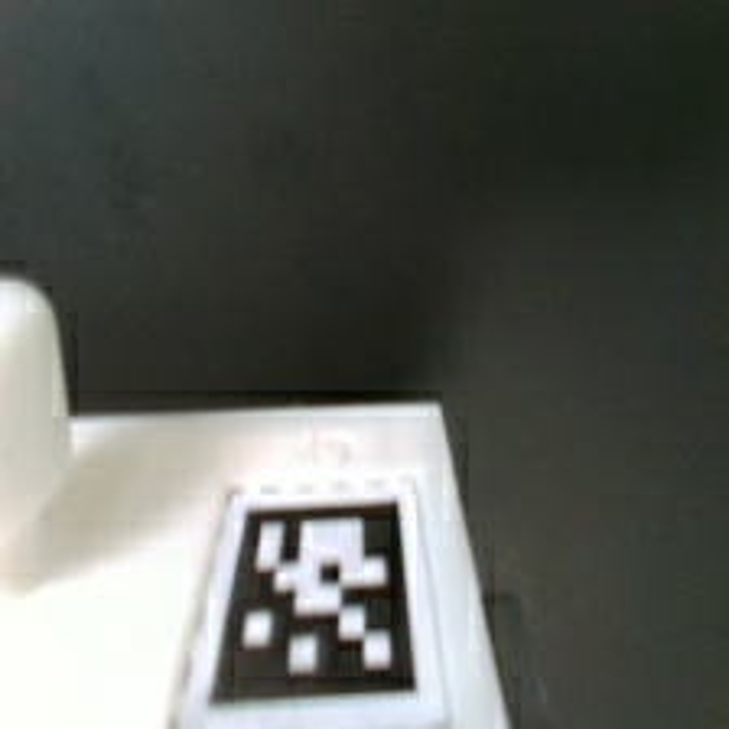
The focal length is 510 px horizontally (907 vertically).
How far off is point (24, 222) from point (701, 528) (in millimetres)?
145

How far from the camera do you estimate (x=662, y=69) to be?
0.10m

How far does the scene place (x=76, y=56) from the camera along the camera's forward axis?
0.09 meters

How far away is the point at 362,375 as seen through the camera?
106mm

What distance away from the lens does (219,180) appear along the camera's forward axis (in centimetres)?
9.9

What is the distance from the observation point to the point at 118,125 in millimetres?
97

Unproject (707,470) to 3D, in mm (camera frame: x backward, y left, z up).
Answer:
(-112, -73, -14)

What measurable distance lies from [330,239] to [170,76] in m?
0.03

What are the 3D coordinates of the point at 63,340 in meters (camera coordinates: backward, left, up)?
(-0.104, 0.062, 0.002)

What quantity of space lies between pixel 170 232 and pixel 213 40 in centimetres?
2.2

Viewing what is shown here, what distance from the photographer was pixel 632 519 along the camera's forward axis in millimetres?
113

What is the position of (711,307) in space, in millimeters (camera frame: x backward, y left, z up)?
(-105, -70, 6)

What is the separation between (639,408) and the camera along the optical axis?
0.357 feet

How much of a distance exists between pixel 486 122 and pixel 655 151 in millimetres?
33

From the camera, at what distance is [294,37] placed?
95 mm

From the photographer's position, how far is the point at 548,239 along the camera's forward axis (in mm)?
102

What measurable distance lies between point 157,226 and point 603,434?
9.4 cm
